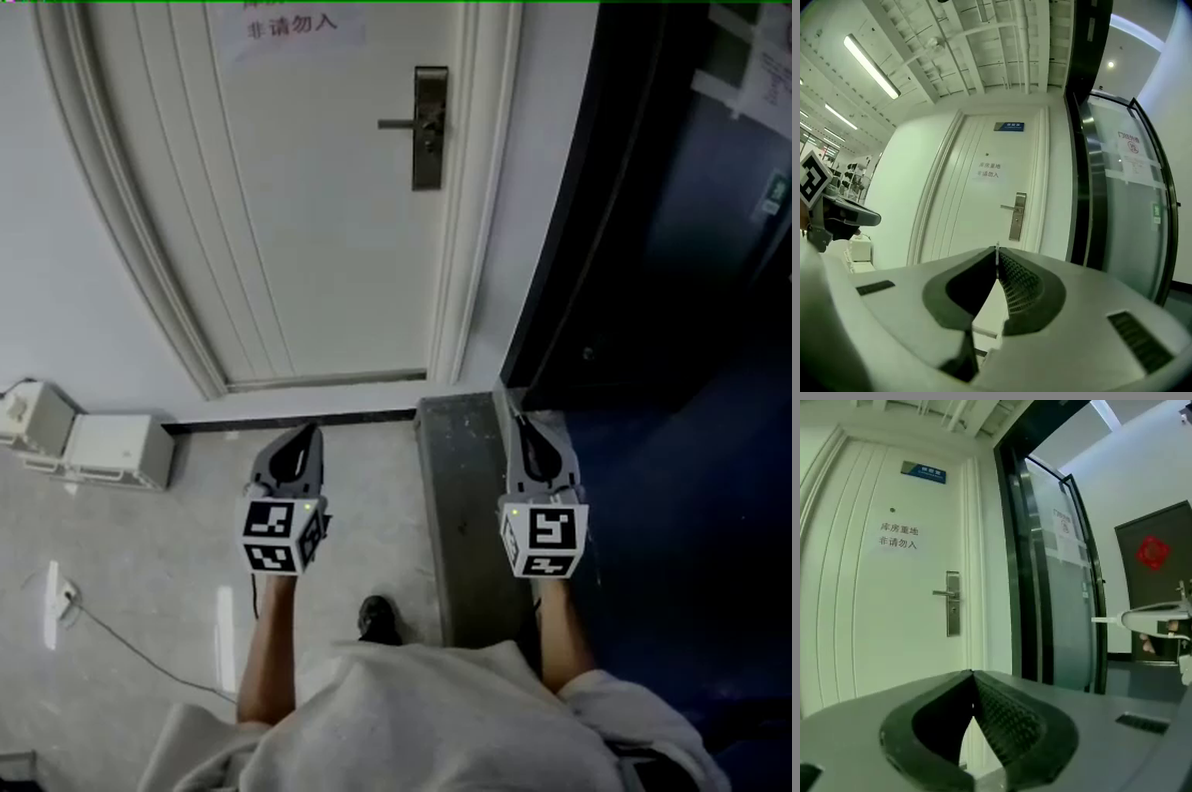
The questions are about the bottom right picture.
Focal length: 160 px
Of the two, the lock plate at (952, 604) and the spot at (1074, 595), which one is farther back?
The spot at (1074, 595), it's more distant.

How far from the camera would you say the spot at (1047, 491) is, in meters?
Around 1.325 m.

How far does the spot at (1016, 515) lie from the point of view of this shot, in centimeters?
Roughly 111.0 cm.

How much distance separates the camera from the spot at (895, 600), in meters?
Looks like 0.649 m.

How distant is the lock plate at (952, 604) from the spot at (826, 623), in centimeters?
Around 59.3 cm, point to point.

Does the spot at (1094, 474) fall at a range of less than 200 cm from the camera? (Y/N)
N

